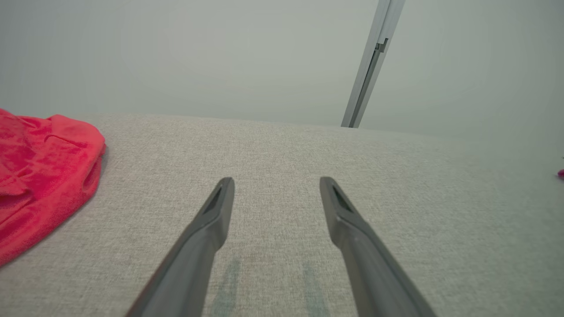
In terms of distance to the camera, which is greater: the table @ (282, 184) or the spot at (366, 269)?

The table @ (282, 184).

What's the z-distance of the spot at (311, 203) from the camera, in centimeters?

Roughly 19 cm.

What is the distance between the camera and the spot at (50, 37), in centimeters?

Roughly 48 cm.

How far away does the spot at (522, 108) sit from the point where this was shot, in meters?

Roughly 0.72 m.

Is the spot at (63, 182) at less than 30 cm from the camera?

Yep.

